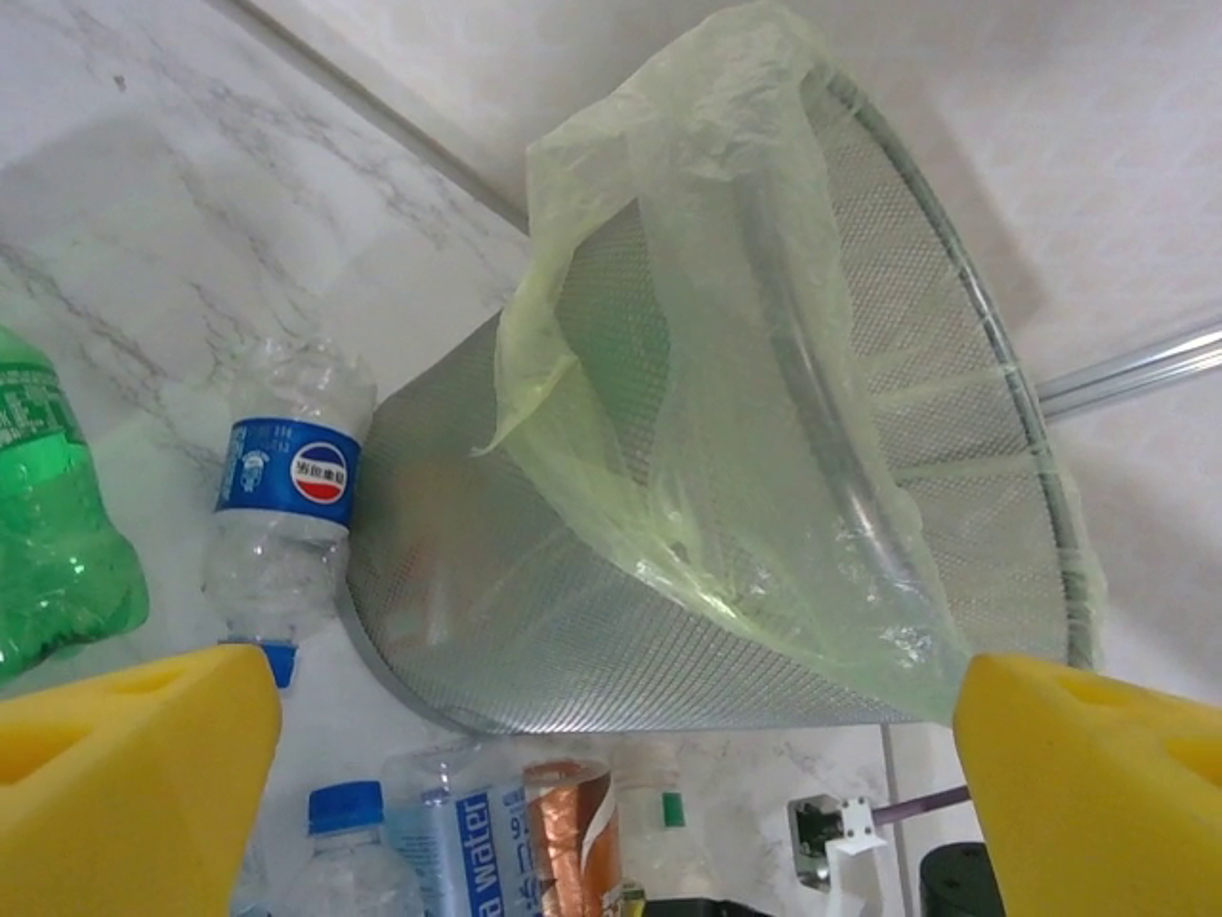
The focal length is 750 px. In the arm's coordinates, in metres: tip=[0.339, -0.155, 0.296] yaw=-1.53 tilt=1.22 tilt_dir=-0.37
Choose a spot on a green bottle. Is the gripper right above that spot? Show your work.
Green bottle: at (73, 587)
Going straight down, the gripper lands at: (25, 801)
Offset right in the picture ≈ -0.019 m (as if seen from straight overhead; perspective puts the point's pixel right of the landing spot)
Offset up in the picture ≈ 0.062 m
Picture right, in the arm's axes = (cos(yaw), sin(yaw)) = (cos(-1.53), sin(-1.53)) = (0.041, -0.999)
Picture up, in the arm's axes = (-sin(yaw), cos(yaw)) = (0.999, 0.041)
Move = offset right × picture right + offset up × picture up = -0.019 × (0.041, -0.999) + 0.062 × (0.999, 0.041) = (0.061, 0.022) m
Target = tip + move = (0.339, -0.155) + (0.061, 0.022) = (0.400, -0.133) m
Length of the move = √(0.061² + 0.022²) = 0.065 m
Lined up (within 0.02 m)? 0.065 ≥ 0.02, so no
